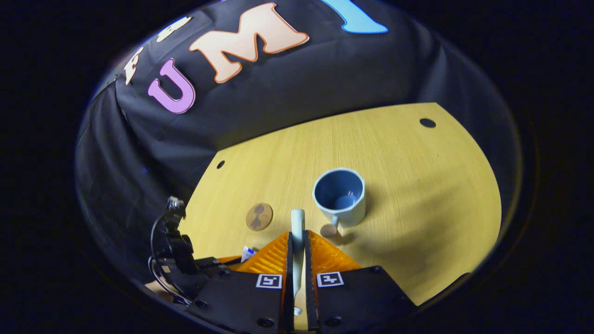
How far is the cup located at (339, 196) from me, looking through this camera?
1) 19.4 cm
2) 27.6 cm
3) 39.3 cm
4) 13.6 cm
2

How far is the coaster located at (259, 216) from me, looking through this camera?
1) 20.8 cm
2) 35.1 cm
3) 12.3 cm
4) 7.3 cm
2

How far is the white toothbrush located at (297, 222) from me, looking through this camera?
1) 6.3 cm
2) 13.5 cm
2

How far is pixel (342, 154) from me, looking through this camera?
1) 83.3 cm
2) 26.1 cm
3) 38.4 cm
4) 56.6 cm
3

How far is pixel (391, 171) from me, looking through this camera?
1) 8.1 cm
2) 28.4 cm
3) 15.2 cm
2

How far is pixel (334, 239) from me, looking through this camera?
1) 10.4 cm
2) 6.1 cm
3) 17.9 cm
3

